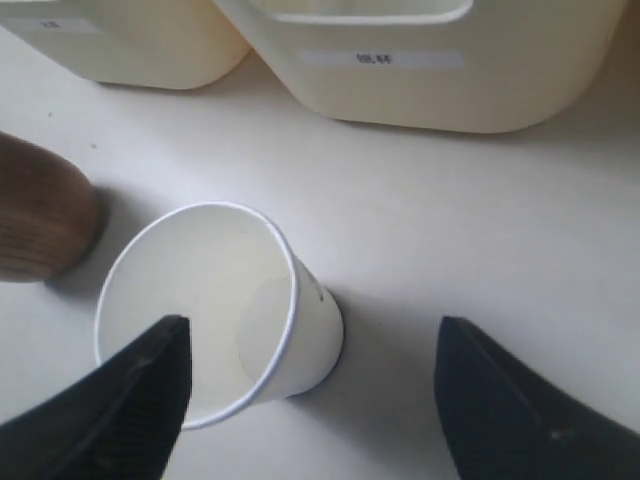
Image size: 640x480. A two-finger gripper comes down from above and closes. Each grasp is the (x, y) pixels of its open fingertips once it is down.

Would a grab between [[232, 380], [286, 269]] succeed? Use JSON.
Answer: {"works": false, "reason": "too_narrow"}

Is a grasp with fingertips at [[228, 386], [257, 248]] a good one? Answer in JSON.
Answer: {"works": false, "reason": "too_narrow"}

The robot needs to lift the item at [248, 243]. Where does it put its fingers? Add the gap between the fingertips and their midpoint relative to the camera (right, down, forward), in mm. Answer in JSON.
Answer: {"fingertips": [[195, 437], [274, 201]], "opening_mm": 90, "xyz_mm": [-30, 35, 185]}

